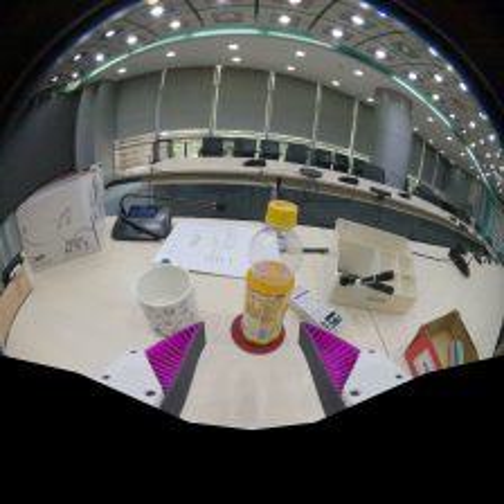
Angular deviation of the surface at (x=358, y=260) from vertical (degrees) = 1
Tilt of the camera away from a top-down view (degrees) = 57
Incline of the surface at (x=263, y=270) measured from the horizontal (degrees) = 86
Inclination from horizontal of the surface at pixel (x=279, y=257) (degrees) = 71
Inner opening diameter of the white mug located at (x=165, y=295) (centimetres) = 8.8
